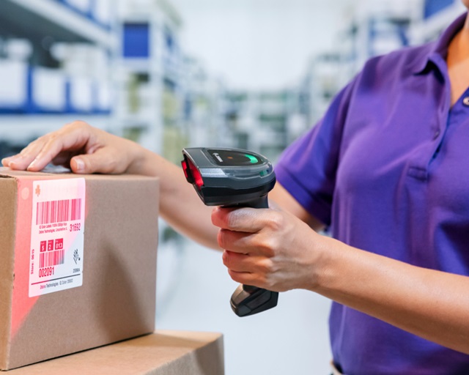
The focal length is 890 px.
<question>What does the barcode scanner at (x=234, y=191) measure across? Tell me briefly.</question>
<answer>Looks like 7.1 cm.</answer>
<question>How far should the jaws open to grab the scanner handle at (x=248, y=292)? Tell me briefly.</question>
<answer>Around 4.4 cm, I'd say.</answer>
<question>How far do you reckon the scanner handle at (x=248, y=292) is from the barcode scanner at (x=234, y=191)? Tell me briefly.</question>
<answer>Roughly 16.7 cm in a straight line.</answer>
